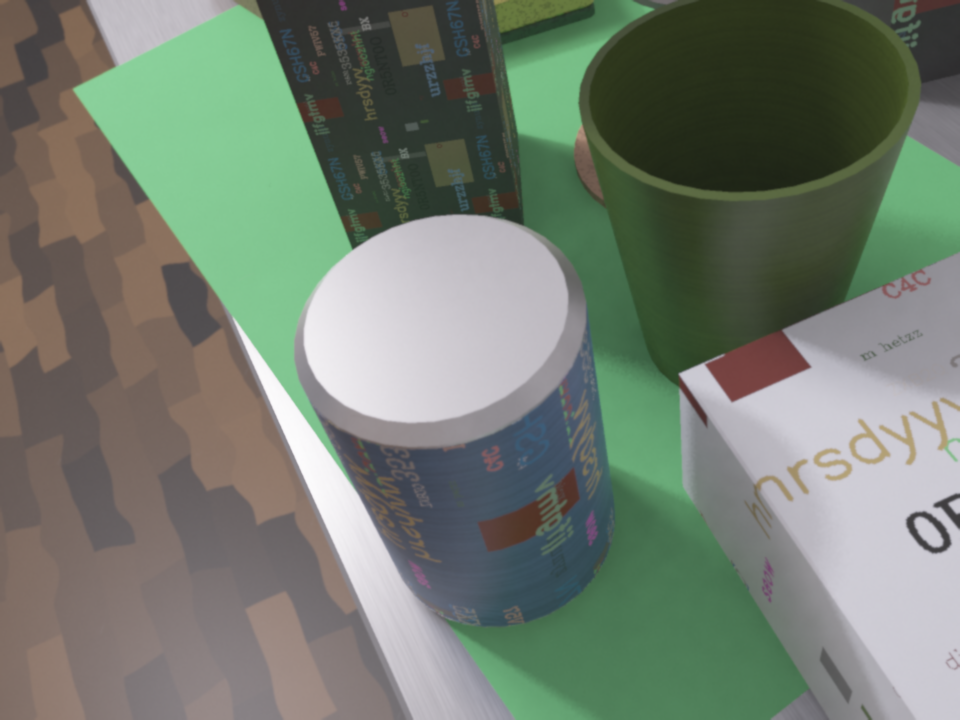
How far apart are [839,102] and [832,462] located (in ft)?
0.396

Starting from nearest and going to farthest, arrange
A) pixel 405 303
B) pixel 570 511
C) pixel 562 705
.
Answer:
pixel 405 303 < pixel 570 511 < pixel 562 705

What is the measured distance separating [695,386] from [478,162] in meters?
0.141

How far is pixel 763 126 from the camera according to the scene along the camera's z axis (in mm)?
341

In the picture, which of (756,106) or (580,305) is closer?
(580,305)

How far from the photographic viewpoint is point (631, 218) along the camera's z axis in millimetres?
291

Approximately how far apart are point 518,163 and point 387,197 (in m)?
0.068

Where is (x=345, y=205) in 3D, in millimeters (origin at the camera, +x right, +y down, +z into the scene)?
(-52, -60, 397)

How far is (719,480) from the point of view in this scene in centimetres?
29.2

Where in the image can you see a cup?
(743, 133)

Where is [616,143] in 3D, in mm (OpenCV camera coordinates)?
(43, -68, 323)

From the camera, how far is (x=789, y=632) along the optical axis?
0.286 m

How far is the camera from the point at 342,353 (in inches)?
9.83

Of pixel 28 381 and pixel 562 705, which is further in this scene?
pixel 28 381

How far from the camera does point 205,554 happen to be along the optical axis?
52.80 inches

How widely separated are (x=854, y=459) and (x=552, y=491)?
0.252 ft

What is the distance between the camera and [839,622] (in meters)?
0.244

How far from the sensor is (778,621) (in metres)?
0.293
